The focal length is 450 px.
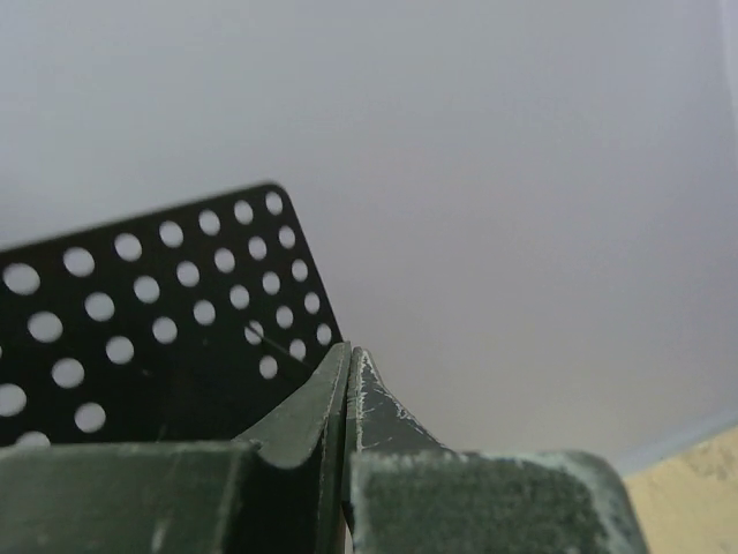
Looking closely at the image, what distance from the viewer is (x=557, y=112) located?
684 mm

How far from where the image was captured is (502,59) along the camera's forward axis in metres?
0.641

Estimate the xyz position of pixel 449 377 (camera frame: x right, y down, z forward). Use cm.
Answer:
(11.8, 15.8, 73.1)

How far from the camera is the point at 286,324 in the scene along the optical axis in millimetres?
529

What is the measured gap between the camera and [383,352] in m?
0.690

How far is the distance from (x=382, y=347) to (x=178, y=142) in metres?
0.390

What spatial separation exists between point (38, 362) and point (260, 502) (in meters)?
0.424

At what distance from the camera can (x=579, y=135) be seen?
2.304ft

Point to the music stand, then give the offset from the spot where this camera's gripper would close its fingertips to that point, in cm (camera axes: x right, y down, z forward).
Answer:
[140, 323], offset (-21.6, 1.6, 27.5)

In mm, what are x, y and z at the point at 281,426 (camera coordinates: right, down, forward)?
(-17, 27, 82)

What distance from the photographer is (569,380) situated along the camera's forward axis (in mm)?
795

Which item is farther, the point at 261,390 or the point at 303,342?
the point at 303,342

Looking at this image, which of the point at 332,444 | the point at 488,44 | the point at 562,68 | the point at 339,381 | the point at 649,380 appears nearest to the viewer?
the point at 332,444

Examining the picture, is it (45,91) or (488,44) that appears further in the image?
(488,44)

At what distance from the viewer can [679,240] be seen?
0.796 m

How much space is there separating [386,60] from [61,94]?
14.90 inches

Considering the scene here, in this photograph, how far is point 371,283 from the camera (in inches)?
25.25

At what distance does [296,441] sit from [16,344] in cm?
40.3
